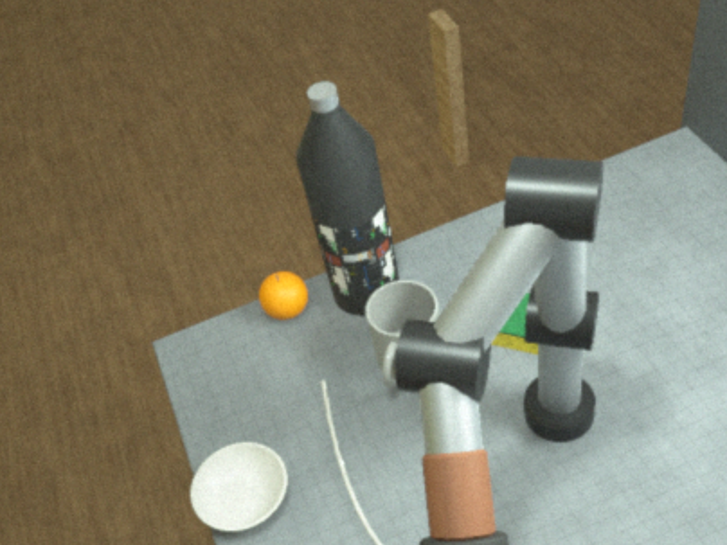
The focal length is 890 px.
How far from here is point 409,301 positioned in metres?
1.054

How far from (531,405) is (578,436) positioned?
0.194 feet

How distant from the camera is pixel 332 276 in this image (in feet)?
3.567

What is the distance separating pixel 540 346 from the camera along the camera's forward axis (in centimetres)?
87.9

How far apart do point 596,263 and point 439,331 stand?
1.691ft

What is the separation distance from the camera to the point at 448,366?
65.3 cm

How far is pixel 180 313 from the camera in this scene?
2.287m

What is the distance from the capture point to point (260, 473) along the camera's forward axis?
98.1cm

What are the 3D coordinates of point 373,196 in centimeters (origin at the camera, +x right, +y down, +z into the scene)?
(1.1, -8.3, 99.4)

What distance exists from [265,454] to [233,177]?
173.4 centimetres

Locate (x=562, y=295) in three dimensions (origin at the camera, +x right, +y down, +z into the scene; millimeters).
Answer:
(168, 20, 755)

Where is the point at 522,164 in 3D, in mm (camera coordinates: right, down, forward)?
(113, -76, 639)

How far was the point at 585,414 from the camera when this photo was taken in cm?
93.7

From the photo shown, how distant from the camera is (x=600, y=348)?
3.391 feet

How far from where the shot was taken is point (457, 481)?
64.4 centimetres

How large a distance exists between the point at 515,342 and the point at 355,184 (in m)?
0.266
